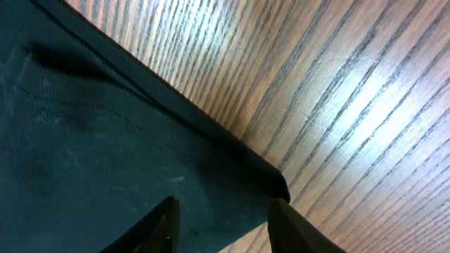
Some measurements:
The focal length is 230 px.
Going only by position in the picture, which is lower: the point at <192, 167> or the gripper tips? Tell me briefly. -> In the picture, the gripper tips appear lower than the point at <192, 167>.
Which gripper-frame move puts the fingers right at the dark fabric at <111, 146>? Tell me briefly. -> To get to the dark fabric at <111, 146>: 0.061m to the left, 0.009m up and 0.036m forward.
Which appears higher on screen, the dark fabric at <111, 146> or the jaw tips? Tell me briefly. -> In the picture, the dark fabric at <111, 146> appears higher than the jaw tips.
